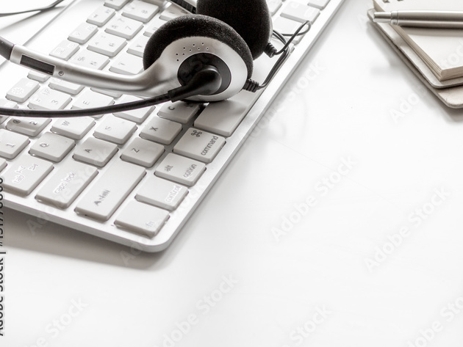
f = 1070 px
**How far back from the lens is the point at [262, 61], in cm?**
60.6 cm.

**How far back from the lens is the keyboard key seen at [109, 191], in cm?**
51.8 cm.

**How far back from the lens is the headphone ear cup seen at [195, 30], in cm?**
53.5 cm.

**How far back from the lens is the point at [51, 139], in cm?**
53.9 cm.

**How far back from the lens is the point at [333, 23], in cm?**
64.7 cm.

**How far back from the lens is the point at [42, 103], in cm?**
55.6 cm.

